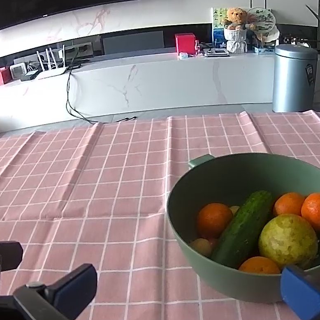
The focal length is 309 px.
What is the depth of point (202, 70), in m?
1.736
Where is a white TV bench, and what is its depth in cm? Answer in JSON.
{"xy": [154, 82], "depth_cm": 175.8}
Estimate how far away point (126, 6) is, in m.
1.668
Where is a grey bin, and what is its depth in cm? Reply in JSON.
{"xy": [293, 78], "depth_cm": 154.7}
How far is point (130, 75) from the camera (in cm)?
172.0
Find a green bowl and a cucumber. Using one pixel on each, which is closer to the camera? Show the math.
Green bowl: pixel (236, 287), depth ≈ 26.0 cm
Cucumber: pixel (242, 230), depth ≈ 32.3 cm
Compare the depths: 26.0 < 32.3
Closer to the camera: green bowl
